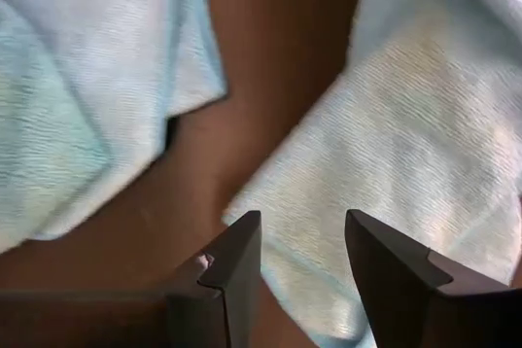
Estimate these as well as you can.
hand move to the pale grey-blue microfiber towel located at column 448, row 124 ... 0.068 m right, then 0.027 m up, then 0.047 m forward
